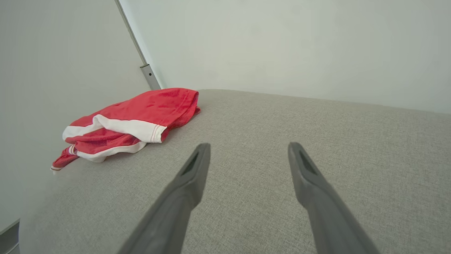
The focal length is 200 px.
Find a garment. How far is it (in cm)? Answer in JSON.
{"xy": [127, 124], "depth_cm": 33.0}
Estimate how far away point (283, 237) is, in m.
0.168
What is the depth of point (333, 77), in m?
0.489
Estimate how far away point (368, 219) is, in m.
0.164
